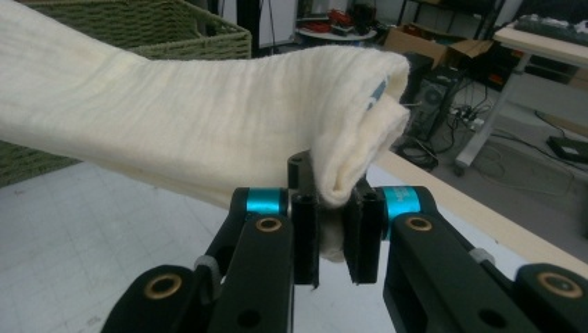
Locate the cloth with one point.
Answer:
(208, 125)

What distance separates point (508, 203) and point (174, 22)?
5.018 feet

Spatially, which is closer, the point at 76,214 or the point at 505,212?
the point at 76,214

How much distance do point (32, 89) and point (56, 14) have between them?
16.56 inches

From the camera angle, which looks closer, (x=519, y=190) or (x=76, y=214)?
(x=76, y=214)

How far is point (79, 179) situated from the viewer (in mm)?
340

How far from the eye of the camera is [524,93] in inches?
58.20

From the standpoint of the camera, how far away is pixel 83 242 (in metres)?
0.28

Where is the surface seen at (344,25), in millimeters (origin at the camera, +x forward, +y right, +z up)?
(2739, 465, 1279)

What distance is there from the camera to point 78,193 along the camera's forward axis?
1.065ft

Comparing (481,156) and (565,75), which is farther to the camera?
(565,75)

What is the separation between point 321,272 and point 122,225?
200 millimetres

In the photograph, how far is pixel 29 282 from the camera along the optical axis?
246 mm

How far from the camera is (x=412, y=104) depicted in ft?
5.22

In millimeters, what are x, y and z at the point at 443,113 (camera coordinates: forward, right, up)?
(1663, 827, 293)

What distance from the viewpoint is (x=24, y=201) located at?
30.9 cm

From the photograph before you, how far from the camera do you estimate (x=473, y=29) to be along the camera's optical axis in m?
2.69

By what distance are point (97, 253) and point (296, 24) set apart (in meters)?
2.52
